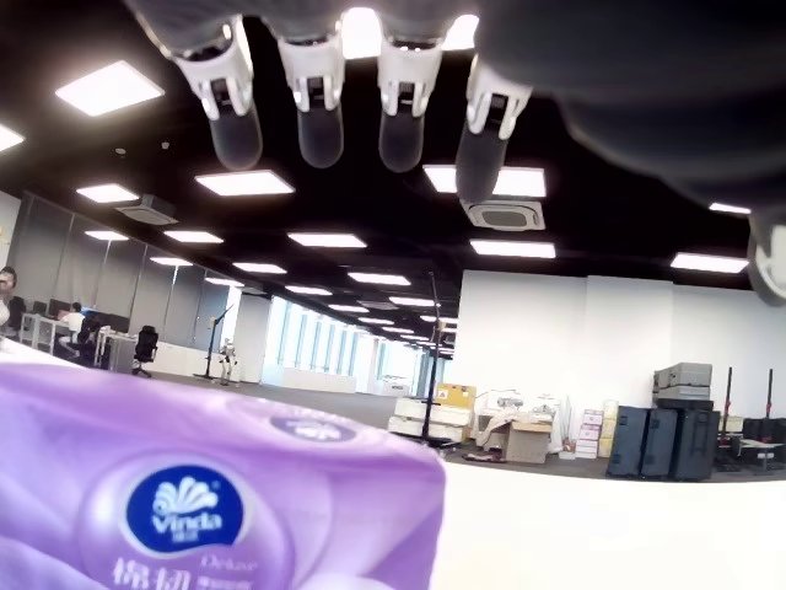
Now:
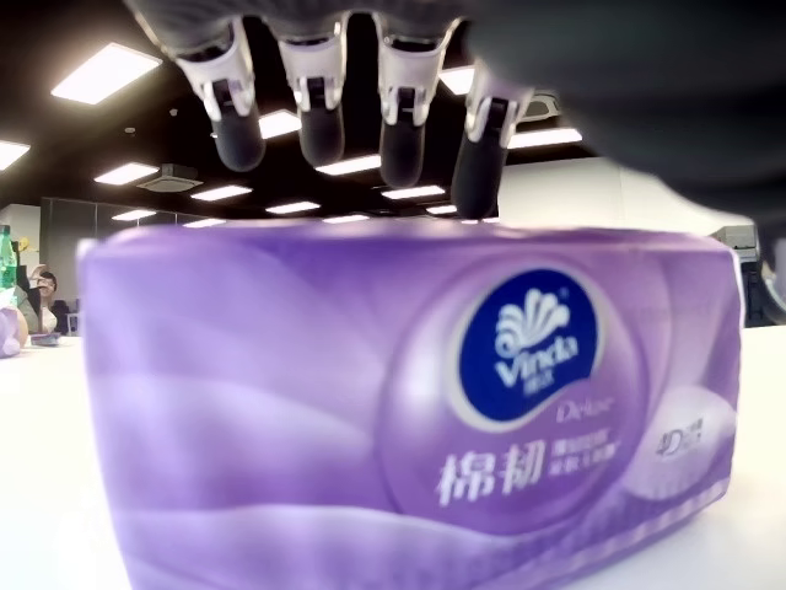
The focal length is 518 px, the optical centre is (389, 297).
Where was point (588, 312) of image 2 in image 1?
[237, 502]
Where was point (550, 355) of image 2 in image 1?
[196, 522]
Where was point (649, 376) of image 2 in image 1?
[297, 557]
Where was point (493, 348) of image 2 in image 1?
[151, 506]
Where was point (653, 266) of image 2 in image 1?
[320, 481]
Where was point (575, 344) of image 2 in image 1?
[219, 521]
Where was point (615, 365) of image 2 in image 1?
[260, 543]
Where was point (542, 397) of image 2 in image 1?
[187, 546]
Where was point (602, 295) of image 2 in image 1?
[253, 493]
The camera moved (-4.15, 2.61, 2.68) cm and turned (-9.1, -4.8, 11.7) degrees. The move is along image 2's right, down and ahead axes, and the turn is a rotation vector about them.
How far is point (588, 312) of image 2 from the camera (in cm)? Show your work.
Match in image 1: (237, 502)
Lens distortion: too large to triangulate
Depth by eye: about 6.7 cm
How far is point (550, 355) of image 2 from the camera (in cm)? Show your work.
Match in image 1: (196, 522)
Lens distortion: too large to triangulate
Depth by eye: about 6.4 cm
